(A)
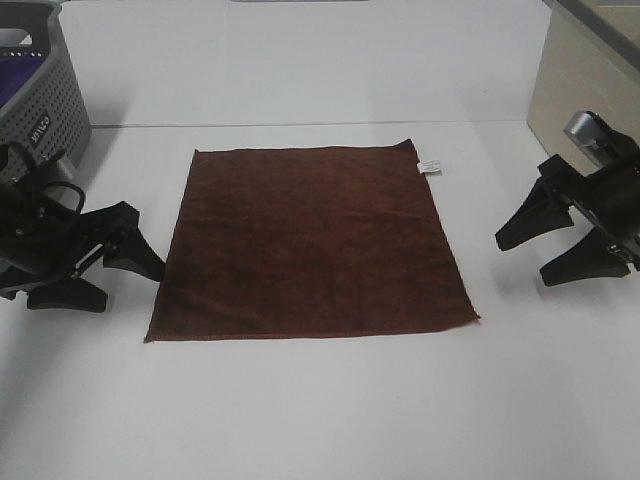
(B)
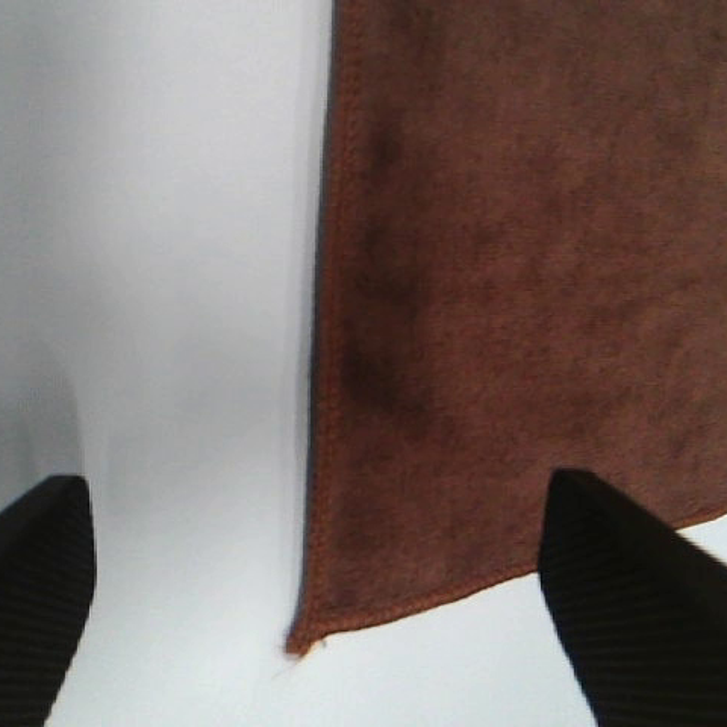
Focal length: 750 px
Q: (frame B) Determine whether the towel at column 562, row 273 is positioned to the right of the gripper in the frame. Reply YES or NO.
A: YES
